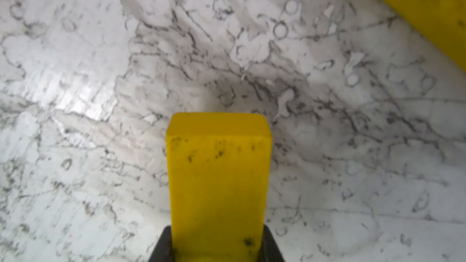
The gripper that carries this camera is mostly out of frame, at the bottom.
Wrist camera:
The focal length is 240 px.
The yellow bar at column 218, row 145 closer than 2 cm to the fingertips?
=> No
